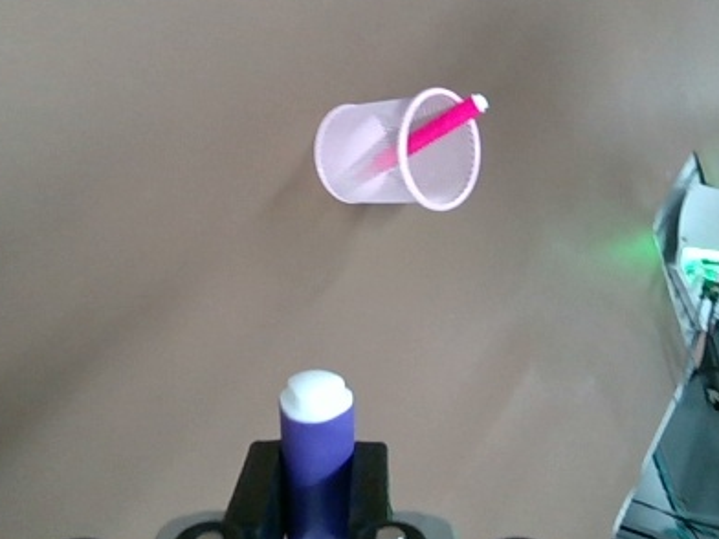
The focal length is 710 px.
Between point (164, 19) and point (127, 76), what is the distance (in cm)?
4.9

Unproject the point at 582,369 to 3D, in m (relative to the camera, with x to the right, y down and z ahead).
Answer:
(0.274, 0.121, 0.883)

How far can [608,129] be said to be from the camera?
2.941 feet

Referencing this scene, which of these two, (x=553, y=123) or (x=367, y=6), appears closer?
(x=367, y=6)

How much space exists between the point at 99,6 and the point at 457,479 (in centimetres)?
53.8

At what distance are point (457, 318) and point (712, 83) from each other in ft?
2.40

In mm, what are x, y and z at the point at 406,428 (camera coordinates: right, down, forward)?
(43, 144, 662)

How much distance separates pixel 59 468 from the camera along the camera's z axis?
1.458 feet

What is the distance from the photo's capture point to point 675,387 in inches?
42.76

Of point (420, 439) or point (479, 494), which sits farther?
point (479, 494)

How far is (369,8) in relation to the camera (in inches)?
23.44

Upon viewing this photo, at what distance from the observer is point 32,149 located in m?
0.42

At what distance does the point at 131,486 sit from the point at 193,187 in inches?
8.00

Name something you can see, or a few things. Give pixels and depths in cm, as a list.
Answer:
- purple pen [314,473]: 15.0 cm
- holder [365,156]: 53.4 cm

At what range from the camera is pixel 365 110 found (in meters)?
0.55

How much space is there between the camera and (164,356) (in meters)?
0.49

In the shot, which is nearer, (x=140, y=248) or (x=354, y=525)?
(x=354, y=525)

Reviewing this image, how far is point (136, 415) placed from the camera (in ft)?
1.57
